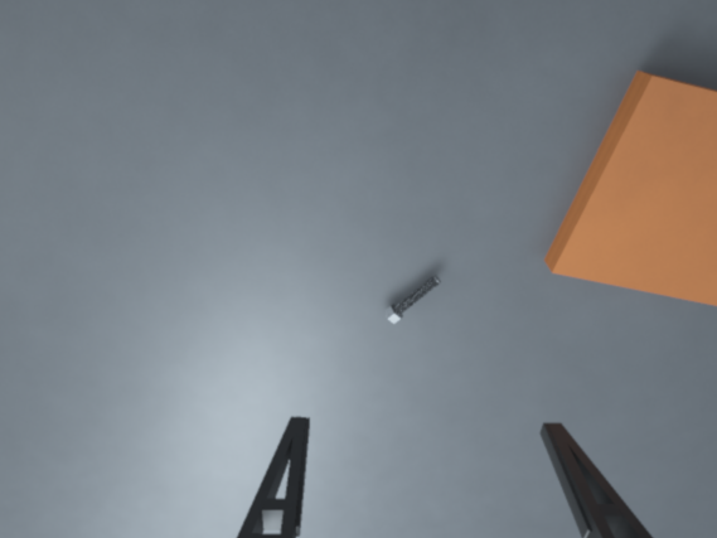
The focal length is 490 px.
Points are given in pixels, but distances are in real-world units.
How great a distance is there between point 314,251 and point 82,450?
0.165 m

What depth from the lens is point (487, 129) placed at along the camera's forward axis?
156mm

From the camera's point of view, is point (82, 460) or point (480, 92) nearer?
point (480, 92)

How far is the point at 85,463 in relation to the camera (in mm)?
247

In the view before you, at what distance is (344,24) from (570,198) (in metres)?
0.095

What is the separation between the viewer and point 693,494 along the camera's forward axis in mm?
258

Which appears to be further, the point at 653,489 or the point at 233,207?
the point at 653,489

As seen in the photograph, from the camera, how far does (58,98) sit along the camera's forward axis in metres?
0.151

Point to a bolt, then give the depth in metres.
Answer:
(411, 299), 0.187 metres

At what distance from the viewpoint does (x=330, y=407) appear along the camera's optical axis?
0.737 ft

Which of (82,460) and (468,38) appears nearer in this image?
(468,38)

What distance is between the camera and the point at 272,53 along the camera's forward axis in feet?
0.472

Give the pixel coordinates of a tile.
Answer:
(669, 195)

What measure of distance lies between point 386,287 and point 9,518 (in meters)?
0.256

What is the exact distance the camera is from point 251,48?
143mm

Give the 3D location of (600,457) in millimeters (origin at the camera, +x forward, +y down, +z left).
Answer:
(243, 93, -119)

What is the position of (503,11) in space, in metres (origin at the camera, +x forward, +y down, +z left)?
(0.138, -0.074, -0.042)

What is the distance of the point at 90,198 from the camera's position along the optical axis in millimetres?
169

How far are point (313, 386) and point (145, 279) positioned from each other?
8.4 cm
